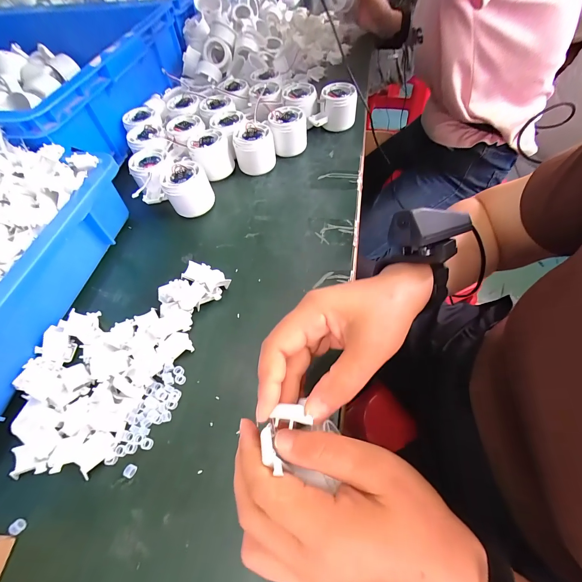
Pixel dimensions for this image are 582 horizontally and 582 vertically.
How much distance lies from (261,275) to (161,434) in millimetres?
184

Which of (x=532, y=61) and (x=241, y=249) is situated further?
(x=532, y=61)

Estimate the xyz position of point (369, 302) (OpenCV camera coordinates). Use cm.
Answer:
(5.4, 0.8, 19.6)

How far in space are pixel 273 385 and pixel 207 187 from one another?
30.3cm

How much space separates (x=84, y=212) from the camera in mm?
313

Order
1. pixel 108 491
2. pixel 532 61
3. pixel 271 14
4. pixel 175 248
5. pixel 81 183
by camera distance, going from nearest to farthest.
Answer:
pixel 108 491
pixel 81 183
pixel 175 248
pixel 532 61
pixel 271 14

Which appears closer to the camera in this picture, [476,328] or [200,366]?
[200,366]

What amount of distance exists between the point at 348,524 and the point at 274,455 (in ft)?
0.162

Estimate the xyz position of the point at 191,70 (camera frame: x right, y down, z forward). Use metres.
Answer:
(-0.193, -0.427, 0.554)

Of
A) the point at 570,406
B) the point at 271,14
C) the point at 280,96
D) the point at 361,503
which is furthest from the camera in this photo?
the point at 271,14

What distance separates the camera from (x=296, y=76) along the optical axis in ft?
1.931

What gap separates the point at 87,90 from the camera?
1.266 ft

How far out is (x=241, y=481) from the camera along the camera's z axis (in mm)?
168

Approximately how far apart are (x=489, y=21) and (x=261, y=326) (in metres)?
0.566

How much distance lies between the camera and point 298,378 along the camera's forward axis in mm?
197

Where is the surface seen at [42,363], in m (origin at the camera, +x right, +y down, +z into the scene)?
(-0.239, 0.070, 0.275)

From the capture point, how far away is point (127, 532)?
21.8 cm

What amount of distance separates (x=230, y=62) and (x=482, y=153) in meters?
0.566

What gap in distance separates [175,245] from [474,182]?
0.702 meters

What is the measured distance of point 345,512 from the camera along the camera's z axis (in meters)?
0.146

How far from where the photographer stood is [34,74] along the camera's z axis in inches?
21.40

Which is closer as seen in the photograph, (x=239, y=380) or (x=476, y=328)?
(x=239, y=380)

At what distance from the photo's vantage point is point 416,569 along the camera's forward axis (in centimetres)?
14.5
